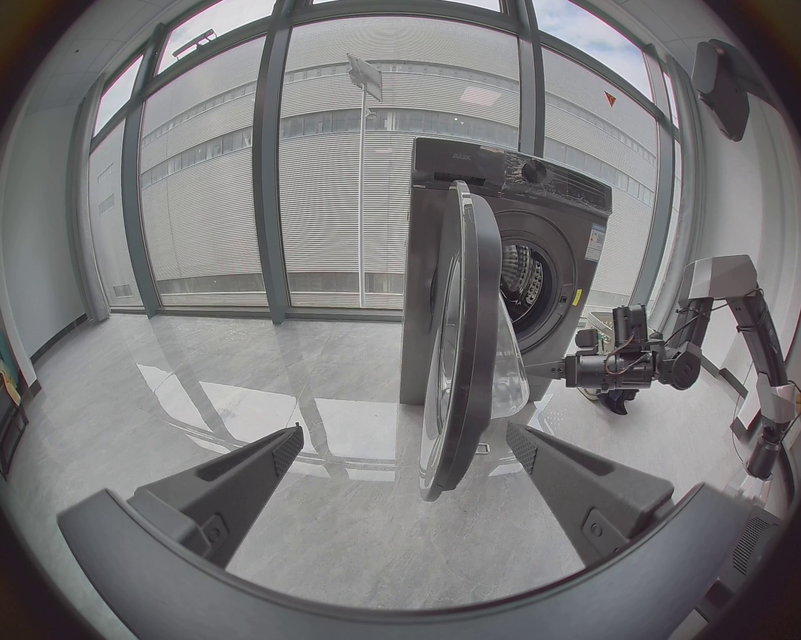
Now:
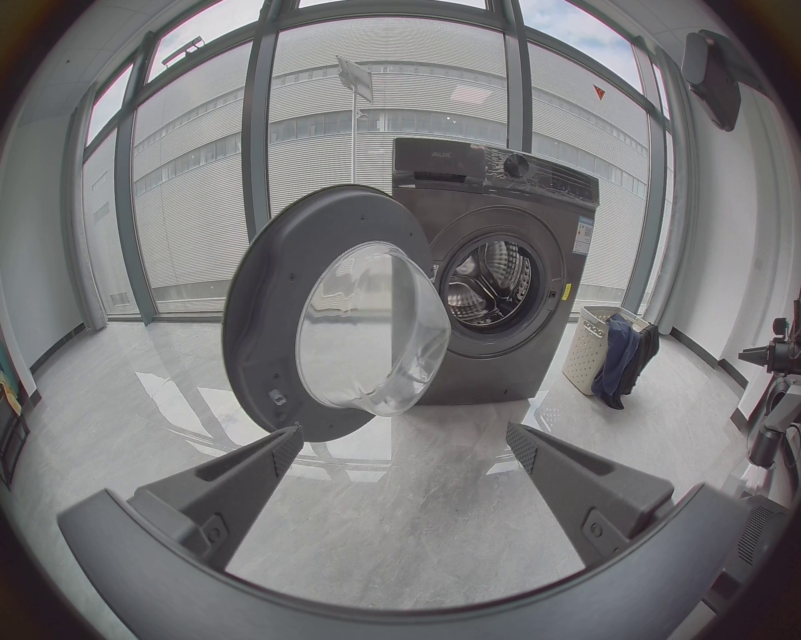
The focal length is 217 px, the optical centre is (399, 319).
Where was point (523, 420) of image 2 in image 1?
[528, 422]
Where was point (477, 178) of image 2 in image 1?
[496, 182]
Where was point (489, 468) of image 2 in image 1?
[493, 469]
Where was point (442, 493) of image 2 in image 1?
[450, 493]
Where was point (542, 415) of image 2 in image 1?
[546, 418]
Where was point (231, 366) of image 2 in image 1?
moved
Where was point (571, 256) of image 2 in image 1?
[583, 262]
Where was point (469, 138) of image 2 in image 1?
[477, 139]
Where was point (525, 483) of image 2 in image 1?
[530, 484]
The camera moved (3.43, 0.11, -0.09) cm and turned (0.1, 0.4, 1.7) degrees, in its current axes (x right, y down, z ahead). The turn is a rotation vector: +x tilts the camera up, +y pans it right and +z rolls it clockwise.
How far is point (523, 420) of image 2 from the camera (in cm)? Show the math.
Same point in image 1: (528, 422)
Lens distortion: too large to triangulate
Depth by eye ≈ 71.5 cm
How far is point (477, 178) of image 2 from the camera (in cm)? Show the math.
Same point in image 1: (496, 182)
Lens distortion: too large to triangulate
Depth by eye ≈ 43.6 cm
